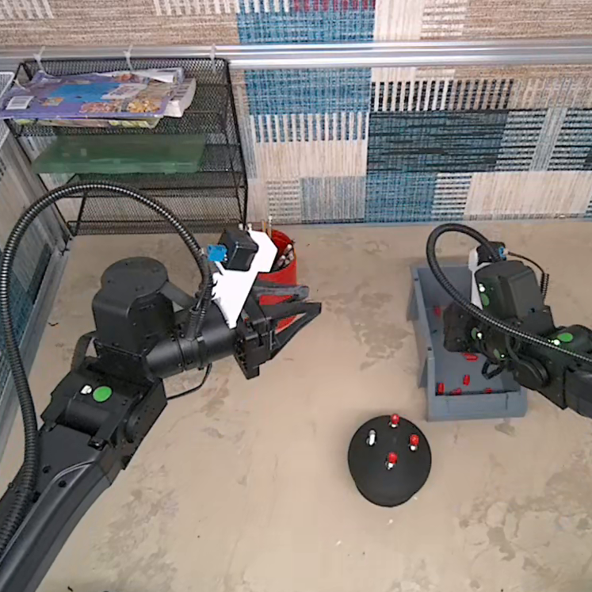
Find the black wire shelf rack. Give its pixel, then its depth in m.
(171, 177), 1.177 m
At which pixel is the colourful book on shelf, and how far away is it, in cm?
(129, 97), 83.6 cm
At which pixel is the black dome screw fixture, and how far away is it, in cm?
(391, 456), 79.1 cm
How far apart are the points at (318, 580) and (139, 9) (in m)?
0.865
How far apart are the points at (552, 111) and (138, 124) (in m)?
0.722
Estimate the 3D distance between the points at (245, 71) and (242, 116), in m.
0.083
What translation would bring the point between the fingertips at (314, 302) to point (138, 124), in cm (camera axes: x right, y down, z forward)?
-23.8, -23.3, 14.6
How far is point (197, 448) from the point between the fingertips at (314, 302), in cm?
41.0
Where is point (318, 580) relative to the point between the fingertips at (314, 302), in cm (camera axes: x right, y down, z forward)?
0.4, 38.2, 15.8
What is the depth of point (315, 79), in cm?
101.8
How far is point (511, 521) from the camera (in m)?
0.865
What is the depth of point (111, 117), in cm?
80.5
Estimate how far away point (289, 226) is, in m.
1.265
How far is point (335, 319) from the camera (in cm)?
109.6
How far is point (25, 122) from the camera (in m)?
0.815
